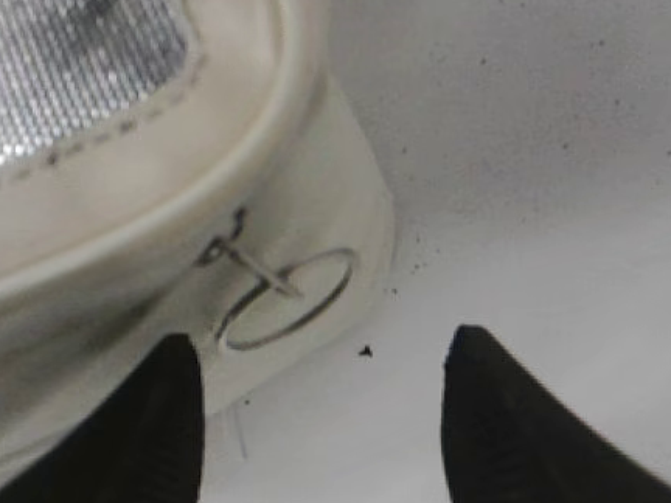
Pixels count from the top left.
What's the distance from my viewpoint to the point at x=518, y=492? In cm, please. Format: JSON
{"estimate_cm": 8.4}

How far does the camera sit from the point at x=440, y=95? In cm, please. Format: JSON
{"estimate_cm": 21.8}

depth of the point at x=243, y=235
In cm, please. Format: JSON
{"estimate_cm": 11.5}

